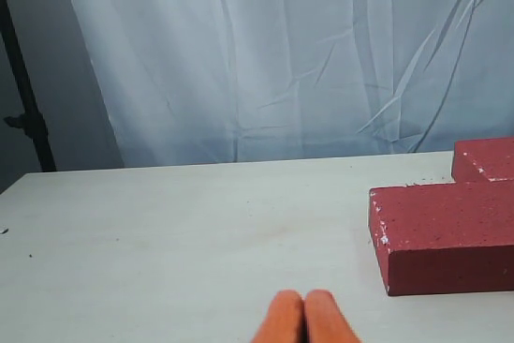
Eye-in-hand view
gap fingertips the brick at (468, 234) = 320 millimetres
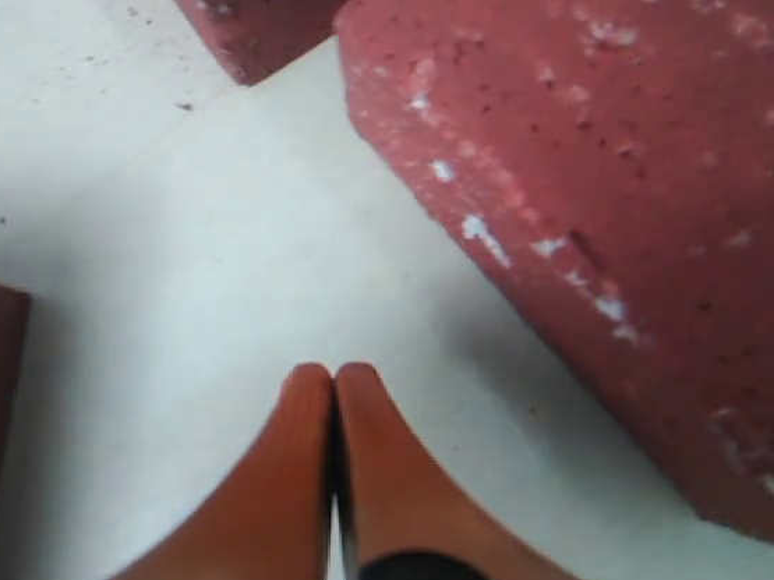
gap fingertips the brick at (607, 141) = 66 millimetres
